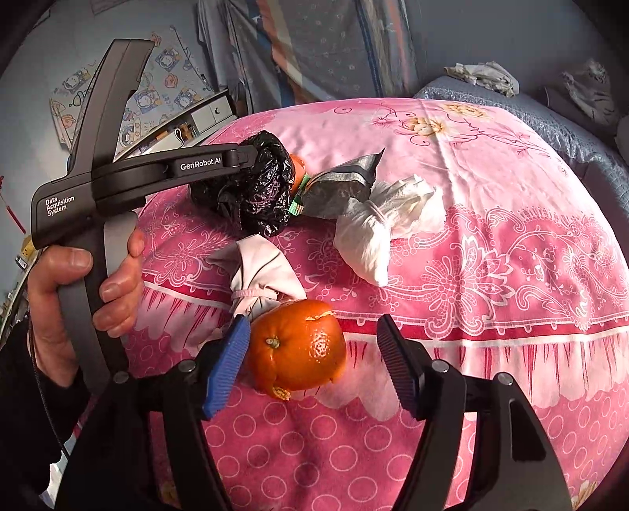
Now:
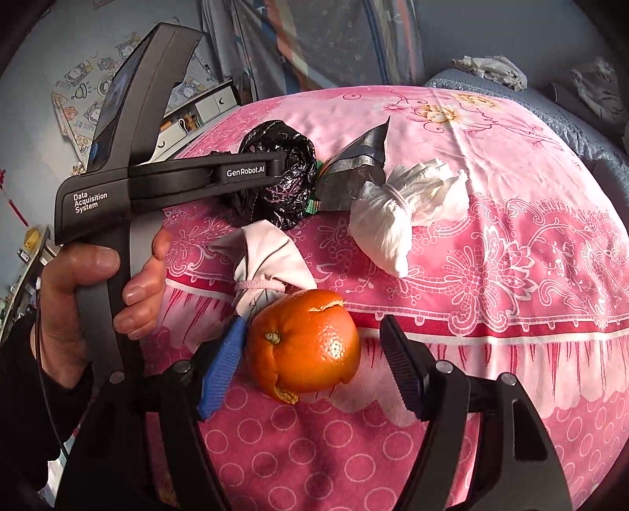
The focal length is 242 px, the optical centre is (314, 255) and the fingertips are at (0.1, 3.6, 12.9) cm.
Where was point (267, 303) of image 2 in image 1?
[262, 310]
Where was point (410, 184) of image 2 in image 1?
[389, 200]
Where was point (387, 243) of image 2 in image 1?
[367, 255]
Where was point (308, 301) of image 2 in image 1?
[303, 310]
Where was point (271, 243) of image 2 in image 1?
[263, 256]
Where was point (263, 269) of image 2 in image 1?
[257, 279]
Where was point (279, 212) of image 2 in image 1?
[263, 220]
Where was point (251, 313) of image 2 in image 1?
[248, 319]
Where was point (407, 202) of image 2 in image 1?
[386, 217]
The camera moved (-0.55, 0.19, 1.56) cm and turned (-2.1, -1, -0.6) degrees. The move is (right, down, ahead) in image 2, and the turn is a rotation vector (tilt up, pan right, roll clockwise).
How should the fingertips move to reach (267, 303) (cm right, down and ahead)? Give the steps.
Match in image 1: (262, 310)
Lens distortion: small
With the camera's turn undone = (262, 310) rotated by (2.1, 1, 0.6) degrees = (266, 300)
Parallax in y = 300 - 303 = -3 px, too small to triangulate
Depth: about 12.8 cm
Right of the camera = (x - centre x) * depth / focal length = (267 - 314) * 12.8 / 242 = -2.5 cm
Down from the camera = (y - centre y) * depth / focal length = (303 - 255) * 12.8 / 242 = 2.5 cm
From the fingertips = (right, down, depth) - fingertips = (-2.5, 2.5, 12.8) - (0.1, 3.6, 12.9) = (-2.6, -1.1, -0.1) cm
Would closing now pinch that exact spot? maybe
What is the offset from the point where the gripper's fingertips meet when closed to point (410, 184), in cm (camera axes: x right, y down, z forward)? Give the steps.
Match in image 1: (389, 200)
Lens distortion: too large to triangulate
Depth: about 13.4 cm
Right of the camera: about 5.8 cm
Down from the camera: about -4.3 cm
From the fingertips = (right, down, depth) - fingertips = (5.8, -4.3, 13.4) - (0.1, 3.6, 12.9) = (5.7, -7.9, 0.5) cm
Would closing now pinch that exact spot? no
